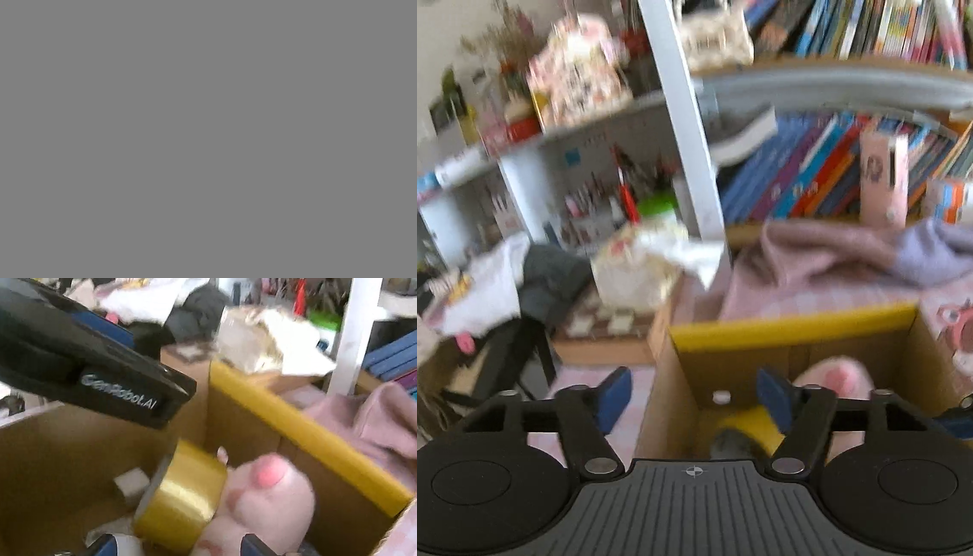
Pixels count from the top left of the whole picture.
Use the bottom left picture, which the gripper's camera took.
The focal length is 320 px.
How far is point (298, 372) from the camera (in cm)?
34.1
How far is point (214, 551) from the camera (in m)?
0.191
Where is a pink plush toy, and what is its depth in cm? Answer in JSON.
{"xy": [256, 518], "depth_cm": 18.7}
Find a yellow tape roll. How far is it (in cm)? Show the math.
Position in the image: (183, 500)
Edge pixels: (158, 544), (205, 451)
Span in pixels = sqrt((205 - 158)^2 + (544 - 451)^2) = 104 px
True span: about 7.6 cm
Depth = focal length * true span / span in pixels = 320 * 7.6 / 104 = 23.4 cm
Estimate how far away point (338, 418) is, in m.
0.370
